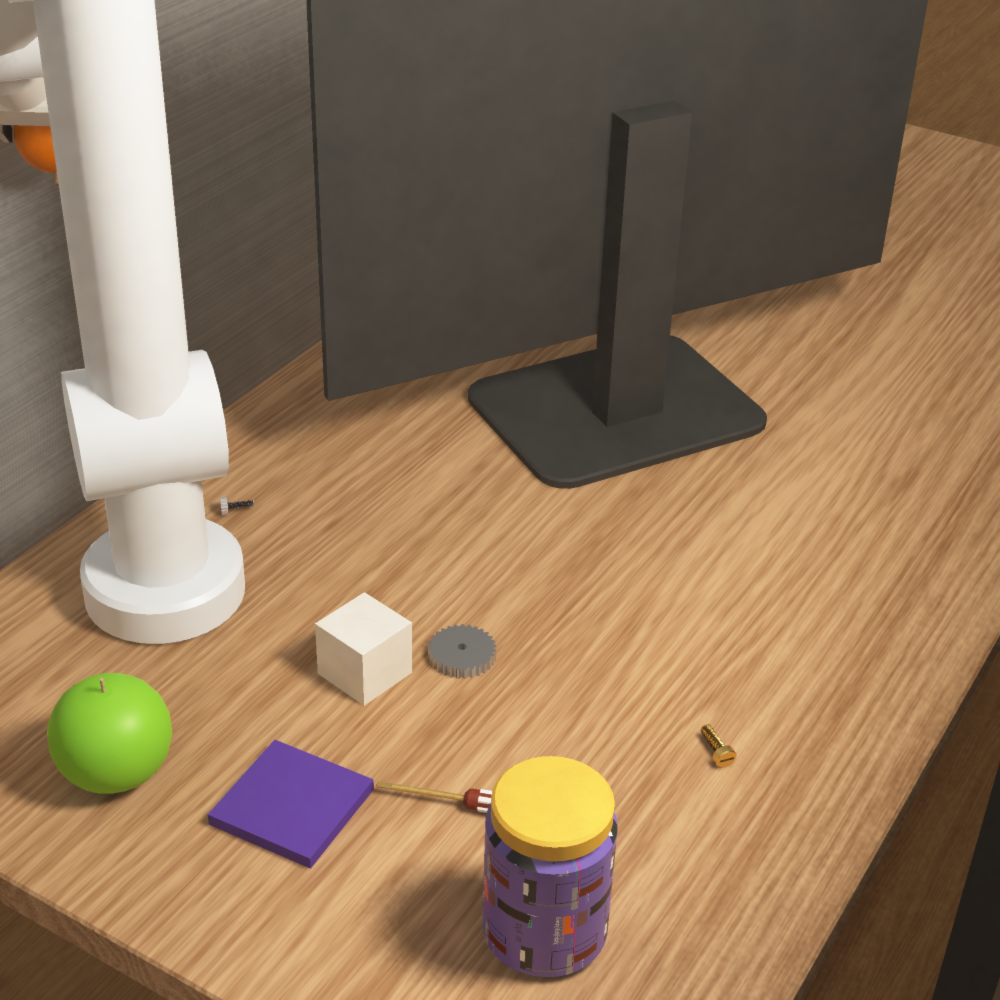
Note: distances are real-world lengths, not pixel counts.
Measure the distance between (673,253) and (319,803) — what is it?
53.9cm

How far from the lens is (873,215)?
4.723 ft

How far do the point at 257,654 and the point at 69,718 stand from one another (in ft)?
0.58

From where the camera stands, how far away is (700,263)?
4.511 feet

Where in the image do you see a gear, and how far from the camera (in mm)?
(462, 651), 1160 mm

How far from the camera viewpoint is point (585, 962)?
94.7 cm

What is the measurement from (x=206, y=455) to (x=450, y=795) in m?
0.28

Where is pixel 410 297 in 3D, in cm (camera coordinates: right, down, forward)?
(-6.8, -15.3, 125.5)

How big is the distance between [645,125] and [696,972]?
2.033 feet

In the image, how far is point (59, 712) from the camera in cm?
102.8

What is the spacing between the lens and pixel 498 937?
94.1 centimetres

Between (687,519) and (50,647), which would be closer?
(50,647)

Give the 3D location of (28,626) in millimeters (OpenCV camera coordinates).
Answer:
(-337, 90, 1184)

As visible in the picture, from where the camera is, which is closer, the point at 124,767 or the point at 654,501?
the point at 124,767

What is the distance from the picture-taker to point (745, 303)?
62.41 inches

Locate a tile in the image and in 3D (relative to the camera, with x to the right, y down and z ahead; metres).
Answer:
[291,803], at (-0.131, 0.190, 1.040)

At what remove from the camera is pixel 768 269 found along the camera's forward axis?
1.42 m

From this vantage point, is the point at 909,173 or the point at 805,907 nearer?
the point at 805,907

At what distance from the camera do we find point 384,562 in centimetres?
125.2
